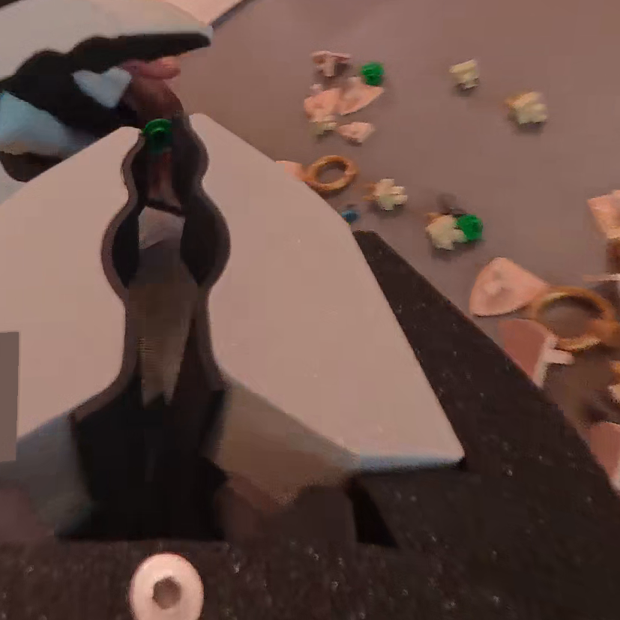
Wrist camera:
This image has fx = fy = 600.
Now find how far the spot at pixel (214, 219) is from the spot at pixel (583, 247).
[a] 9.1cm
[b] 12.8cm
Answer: b
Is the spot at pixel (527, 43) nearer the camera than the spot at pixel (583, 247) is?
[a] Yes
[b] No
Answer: b
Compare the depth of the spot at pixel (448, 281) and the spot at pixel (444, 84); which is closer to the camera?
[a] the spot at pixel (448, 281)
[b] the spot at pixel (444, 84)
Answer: a
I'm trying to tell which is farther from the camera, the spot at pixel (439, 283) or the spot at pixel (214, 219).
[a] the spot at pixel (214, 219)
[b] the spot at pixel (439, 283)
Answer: b
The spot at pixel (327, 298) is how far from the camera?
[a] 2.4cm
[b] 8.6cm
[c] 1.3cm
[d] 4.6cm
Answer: b
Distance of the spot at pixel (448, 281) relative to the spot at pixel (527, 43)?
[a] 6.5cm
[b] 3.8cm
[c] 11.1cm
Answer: c
